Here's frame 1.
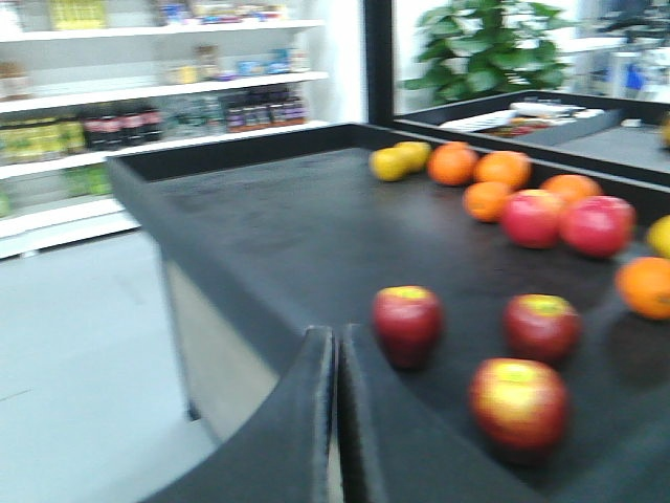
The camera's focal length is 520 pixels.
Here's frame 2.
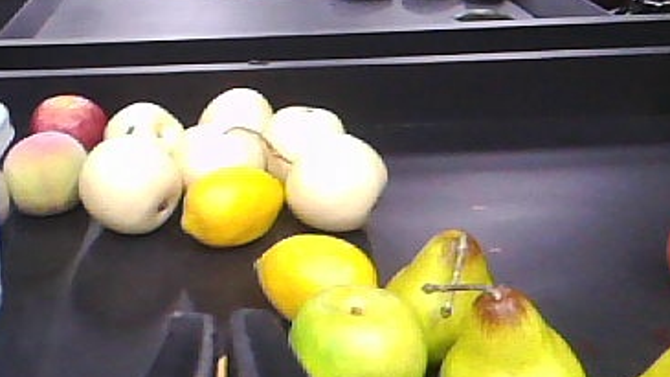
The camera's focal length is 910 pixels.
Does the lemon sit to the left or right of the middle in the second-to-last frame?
right
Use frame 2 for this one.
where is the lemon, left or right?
left
